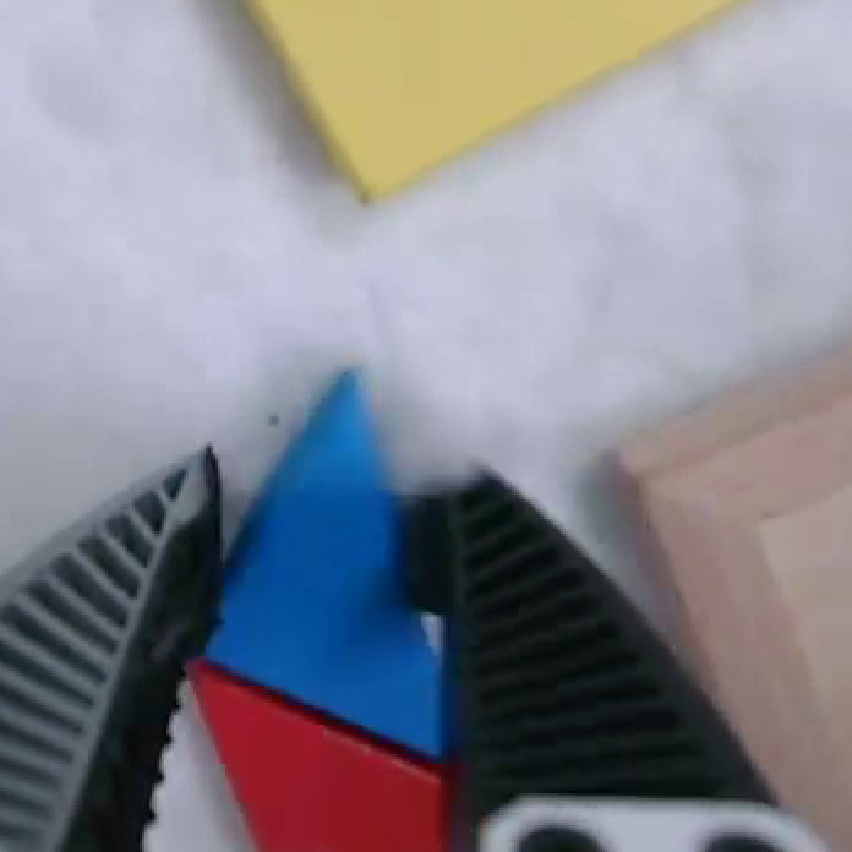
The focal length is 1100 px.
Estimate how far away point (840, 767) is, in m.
0.128
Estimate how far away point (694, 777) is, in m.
0.083
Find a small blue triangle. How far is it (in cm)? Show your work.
Position in the image: (319, 625)
Edges: (222, 609), (398, 563)
Apparent span = √((398 − 222)² + (609 − 563)²) = 182 px
Actual span ≈ 1.9 cm
Depth = focal length × actual span / apparent span = 1100 × 1.9 / 182 = 11.5 cm
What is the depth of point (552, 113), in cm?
10.9
